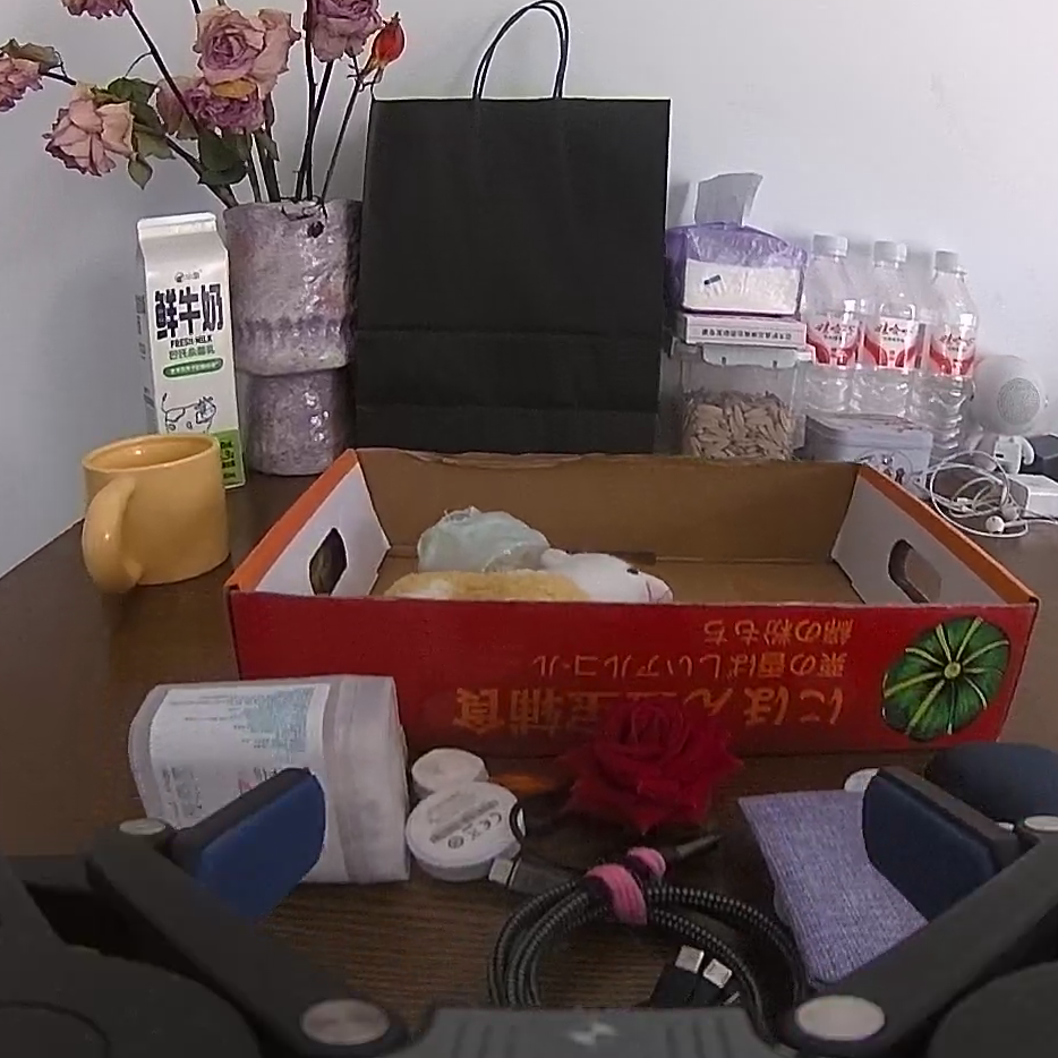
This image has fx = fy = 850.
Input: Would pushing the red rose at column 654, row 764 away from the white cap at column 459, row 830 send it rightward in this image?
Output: yes
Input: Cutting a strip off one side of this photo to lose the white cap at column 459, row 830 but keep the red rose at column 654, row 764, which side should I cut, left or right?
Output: left
